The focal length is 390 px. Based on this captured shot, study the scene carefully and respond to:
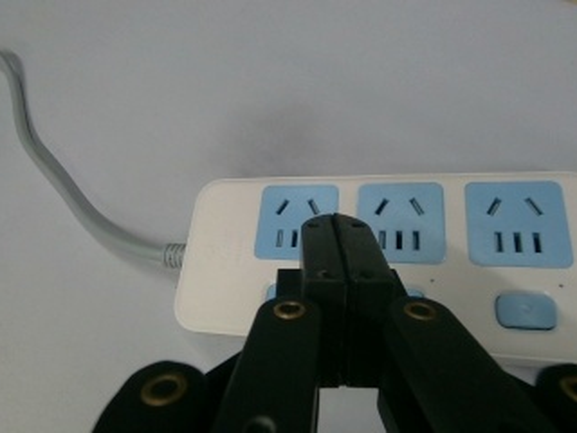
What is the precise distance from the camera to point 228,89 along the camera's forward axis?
24.5cm

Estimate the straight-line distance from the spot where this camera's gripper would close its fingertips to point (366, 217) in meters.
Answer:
0.05

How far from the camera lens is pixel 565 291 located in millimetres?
130

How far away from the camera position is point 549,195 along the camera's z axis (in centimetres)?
14.4

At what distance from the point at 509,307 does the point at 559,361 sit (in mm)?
21

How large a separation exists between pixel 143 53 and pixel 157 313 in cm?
18.9

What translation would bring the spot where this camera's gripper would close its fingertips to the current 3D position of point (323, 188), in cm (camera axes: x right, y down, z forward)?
(0.5, -1.8, 5.6)

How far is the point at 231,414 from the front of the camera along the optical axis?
5.0cm

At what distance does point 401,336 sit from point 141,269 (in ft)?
0.57

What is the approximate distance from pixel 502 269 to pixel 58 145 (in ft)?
0.89

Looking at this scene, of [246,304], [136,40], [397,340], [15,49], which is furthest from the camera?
[15,49]

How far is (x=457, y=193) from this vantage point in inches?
6.01

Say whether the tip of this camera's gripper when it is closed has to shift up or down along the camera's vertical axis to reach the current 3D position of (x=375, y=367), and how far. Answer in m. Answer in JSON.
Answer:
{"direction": "down", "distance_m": 0.023}

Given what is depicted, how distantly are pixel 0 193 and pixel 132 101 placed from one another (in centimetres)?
10.7

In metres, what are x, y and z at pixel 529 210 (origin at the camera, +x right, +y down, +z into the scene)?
(0.089, -0.002, 0.144)

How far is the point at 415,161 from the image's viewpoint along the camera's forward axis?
0.19 m

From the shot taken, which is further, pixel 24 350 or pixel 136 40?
pixel 136 40

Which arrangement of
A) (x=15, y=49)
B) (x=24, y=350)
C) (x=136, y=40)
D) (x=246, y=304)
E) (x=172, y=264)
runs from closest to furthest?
(x=246, y=304) → (x=172, y=264) → (x=24, y=350) → (x=136, y=40) → (x=15, y=49)

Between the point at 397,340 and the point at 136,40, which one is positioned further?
the point at 136,40

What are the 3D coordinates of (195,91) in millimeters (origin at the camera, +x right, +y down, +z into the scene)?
(-59, -80, 251)

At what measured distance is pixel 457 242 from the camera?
0.477 feet

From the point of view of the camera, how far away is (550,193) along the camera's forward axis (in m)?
0.14

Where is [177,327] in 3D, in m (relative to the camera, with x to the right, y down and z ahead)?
(-0.054, 0.054, 0.191)

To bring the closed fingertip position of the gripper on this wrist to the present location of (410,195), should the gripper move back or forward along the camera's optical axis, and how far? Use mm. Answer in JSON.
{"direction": "forward", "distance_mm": 45}

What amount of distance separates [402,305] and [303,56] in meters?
0.20

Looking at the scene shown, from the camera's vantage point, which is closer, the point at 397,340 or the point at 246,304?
the point at 397,340

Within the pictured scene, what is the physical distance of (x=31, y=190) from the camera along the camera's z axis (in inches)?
10.02
